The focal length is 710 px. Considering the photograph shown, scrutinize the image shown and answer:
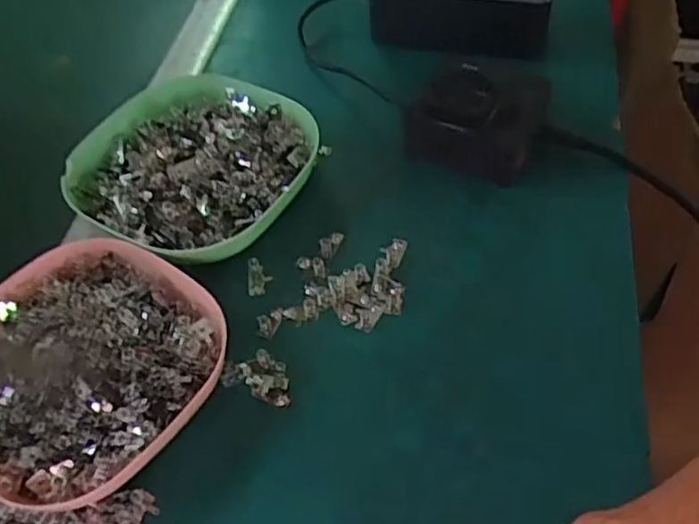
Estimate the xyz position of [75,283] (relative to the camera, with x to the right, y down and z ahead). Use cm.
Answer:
(-14.9, 1.1, 38.9)

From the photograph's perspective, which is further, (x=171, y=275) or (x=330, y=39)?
(x=330, y=39)

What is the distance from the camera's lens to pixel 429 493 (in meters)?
0.33

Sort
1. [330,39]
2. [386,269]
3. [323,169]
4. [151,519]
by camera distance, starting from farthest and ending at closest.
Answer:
[330,39] → [323,169] → [386,269] → [151,519]

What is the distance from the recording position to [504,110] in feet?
1.41

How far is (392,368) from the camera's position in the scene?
0.37m

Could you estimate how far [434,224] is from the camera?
1.389 ft

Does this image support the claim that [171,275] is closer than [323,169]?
Yes

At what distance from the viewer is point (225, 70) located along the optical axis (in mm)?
536

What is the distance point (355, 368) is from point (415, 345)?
35 mm

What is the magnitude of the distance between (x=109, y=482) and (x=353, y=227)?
0.19 meters

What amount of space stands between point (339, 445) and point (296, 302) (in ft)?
0.28

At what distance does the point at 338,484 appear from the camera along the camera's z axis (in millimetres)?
336

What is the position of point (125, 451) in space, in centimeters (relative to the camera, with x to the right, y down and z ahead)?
(-10.1, 8.6, 32.3)

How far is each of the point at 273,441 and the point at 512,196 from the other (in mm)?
201

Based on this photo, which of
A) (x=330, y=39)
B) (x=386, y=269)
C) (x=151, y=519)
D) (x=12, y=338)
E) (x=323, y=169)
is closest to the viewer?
(x=151, y=519)

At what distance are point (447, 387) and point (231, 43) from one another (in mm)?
327

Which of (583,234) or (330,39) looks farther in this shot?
(330,39)

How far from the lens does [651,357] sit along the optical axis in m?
0.76

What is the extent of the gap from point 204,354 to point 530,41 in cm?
32.5

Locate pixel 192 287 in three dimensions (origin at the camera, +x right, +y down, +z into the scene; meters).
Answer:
(-0.083, 0.014, 0.380)

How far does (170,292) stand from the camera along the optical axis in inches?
15.22

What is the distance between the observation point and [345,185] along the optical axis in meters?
0.44
